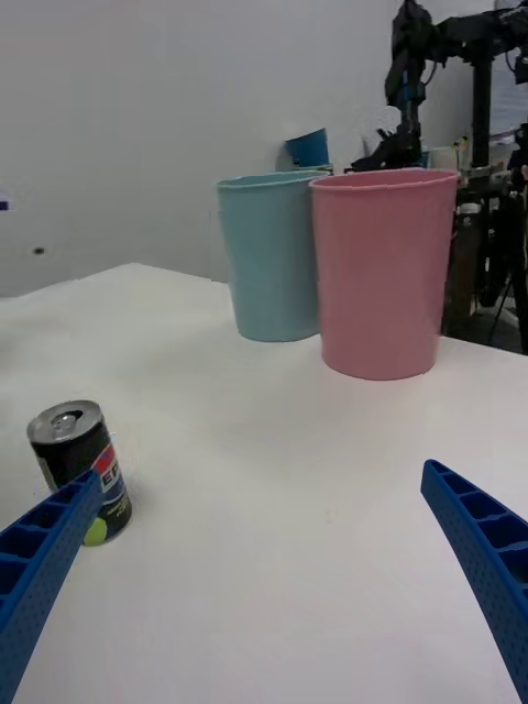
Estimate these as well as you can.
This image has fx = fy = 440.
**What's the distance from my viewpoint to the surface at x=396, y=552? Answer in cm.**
It's about 30.5 cm away.

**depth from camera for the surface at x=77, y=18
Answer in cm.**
The camera is 135.1 cm from the surface at x=77, y=18.

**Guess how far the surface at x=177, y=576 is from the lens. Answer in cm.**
30.4 cm or so.

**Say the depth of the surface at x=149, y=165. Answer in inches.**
That's 64.7 in.

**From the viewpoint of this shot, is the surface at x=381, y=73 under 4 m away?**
Yes.

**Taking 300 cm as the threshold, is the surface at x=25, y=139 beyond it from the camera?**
No.

